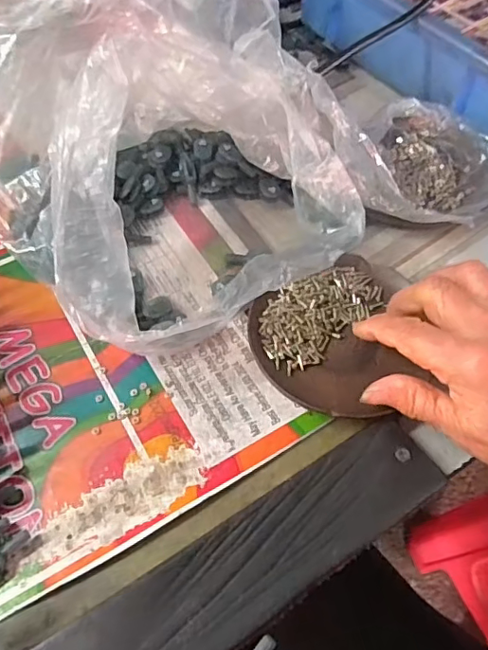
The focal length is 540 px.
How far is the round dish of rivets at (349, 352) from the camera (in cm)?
33.3
